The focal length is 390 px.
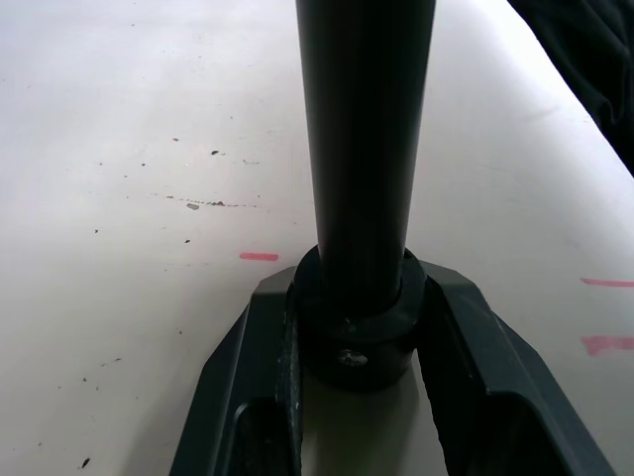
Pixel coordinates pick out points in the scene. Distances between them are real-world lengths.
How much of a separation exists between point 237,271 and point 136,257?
0.103ft

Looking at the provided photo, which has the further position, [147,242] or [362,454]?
[147,242]

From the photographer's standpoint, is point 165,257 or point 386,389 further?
point 165,257

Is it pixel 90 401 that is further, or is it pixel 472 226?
pixel 472 226

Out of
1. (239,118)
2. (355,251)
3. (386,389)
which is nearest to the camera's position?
(355,251)

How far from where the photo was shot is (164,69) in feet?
0.573

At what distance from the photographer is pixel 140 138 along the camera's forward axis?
14.7cm

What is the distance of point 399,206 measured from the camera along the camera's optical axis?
6.1 centimetres

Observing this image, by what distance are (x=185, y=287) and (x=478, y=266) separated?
8.6 cm

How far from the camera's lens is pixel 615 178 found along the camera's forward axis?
0.137 metres

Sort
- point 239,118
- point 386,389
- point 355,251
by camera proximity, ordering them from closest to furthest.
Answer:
point 355,251
point 386,389
point 239,118

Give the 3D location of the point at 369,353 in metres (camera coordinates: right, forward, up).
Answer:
(0.010, 0.073, -0.021)

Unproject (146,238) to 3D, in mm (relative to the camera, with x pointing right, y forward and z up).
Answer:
(-53, 121, 1)

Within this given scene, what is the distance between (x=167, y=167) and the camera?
139mm

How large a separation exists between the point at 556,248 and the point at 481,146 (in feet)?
0.165

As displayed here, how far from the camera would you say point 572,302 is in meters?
0.107

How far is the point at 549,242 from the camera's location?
0.121 meters

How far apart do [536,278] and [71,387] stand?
0.127 metres

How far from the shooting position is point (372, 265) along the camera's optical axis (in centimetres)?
6.6

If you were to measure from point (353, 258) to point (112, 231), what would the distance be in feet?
0.299

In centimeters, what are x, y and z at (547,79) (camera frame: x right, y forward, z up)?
(10.6, 17.6, 7.4)

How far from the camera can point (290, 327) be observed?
70mm

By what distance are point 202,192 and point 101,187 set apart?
0.116 feet
